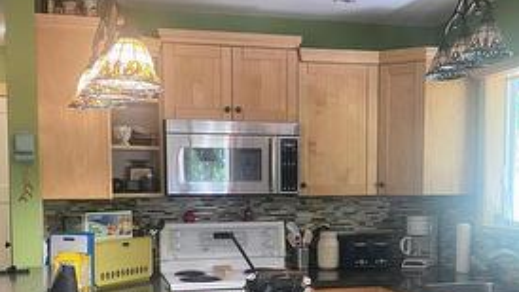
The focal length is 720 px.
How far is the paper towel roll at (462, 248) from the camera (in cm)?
429.3
